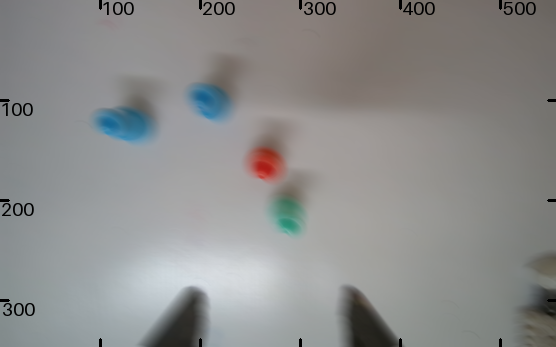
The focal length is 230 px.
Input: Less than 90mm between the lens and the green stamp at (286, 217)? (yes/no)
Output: No.
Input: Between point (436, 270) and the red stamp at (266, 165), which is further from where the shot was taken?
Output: point (436, 270)
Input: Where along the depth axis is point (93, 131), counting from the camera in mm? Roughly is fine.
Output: 193
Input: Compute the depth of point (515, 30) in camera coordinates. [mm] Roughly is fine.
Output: 208
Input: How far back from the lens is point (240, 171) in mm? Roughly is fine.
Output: 206
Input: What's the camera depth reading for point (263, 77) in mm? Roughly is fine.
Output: 197
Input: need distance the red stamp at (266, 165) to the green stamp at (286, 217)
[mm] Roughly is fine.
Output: 41
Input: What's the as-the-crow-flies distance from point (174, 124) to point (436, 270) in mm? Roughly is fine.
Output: 285
